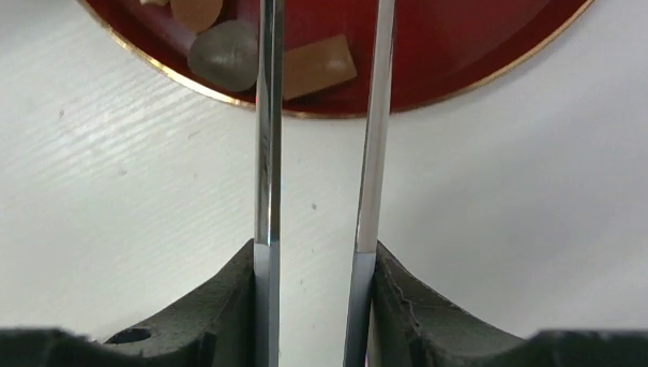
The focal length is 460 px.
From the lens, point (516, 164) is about 24.0cm away.
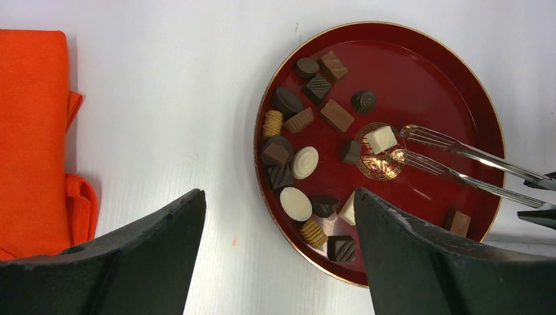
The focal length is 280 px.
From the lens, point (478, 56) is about 38.0cm away.
